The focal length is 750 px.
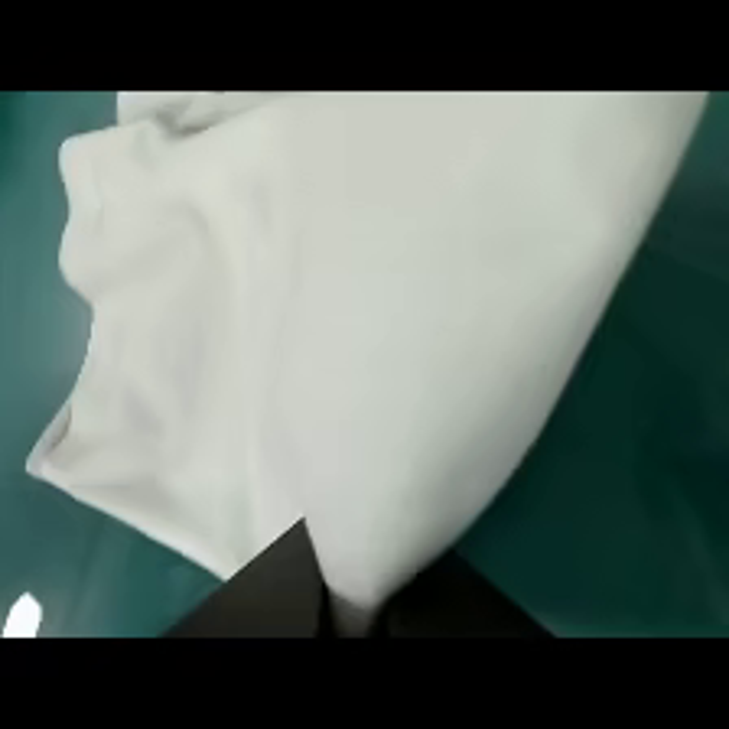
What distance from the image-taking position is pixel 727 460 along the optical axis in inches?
7.71

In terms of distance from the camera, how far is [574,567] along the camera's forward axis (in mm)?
220

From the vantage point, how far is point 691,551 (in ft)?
0.661

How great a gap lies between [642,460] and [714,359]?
0.107ft

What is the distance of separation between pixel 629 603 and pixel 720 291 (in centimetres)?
8.9

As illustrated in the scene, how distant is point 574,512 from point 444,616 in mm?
125

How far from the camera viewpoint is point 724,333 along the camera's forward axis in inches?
7.70

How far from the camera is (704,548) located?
0.655ft

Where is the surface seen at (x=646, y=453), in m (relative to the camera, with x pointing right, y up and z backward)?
(0.092, -0.014, -0.208)

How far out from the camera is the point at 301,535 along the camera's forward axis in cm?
14.6

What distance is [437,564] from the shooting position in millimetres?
129

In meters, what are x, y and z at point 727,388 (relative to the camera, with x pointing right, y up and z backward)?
(0.107, 0.004, -0.195)

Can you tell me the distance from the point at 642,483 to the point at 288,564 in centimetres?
12.4

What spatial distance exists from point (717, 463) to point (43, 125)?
0.328m

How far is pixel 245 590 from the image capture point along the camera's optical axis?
11.9 centimetres

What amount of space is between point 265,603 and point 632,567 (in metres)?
0.137

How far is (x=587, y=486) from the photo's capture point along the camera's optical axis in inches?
8.56

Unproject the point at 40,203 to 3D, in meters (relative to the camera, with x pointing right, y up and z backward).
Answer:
(-0.133, 0.097, -0.360)
